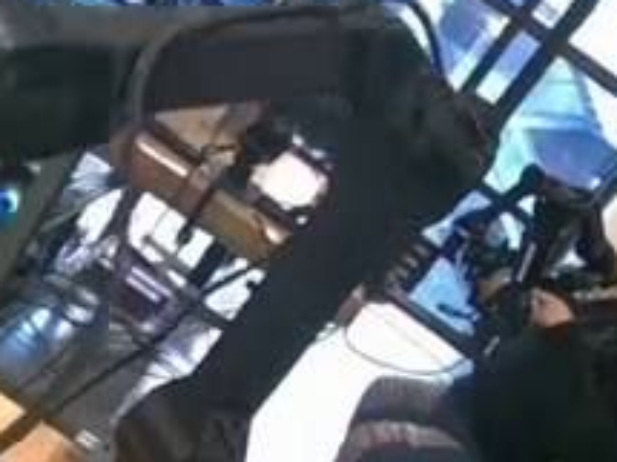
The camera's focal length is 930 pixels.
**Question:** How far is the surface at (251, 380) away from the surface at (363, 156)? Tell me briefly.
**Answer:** I get 162 mm.

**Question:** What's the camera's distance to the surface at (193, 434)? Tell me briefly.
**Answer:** Close to 586 mm.

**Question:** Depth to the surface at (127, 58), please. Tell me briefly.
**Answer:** Looks like 413 mm.

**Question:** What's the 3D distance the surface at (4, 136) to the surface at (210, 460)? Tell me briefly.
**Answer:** 285 mm or so.

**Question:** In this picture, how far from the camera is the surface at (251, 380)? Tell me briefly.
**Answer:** 593 mm, roughly.

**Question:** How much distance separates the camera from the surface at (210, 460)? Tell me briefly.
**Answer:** That's 586 mm.

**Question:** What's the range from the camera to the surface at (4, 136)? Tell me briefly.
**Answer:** Depth: 381 mm.

